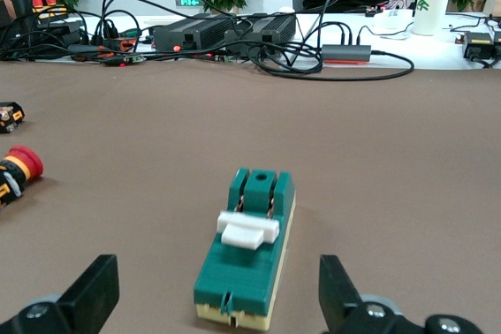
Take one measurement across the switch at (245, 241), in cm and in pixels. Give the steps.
Physical span ~ 10.8 cm
Edges: (227, 324), (262, 169)
Apparent span = sqrt((262 - 227)**2 + (324 - 169)**2) = 159 px
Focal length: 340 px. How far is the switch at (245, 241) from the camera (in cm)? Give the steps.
Distance from the camera = focal length * physical span / apparent span = 340 * 10.8 / 159 = 23.1 cm
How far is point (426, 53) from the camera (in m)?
0.729
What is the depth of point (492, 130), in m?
0.400
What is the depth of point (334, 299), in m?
0.124
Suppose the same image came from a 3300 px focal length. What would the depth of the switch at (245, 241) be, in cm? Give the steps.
Distance from the camera = focal length * physical span / apparent span = 3300 * 10.8 / 159 = 224.2 cm
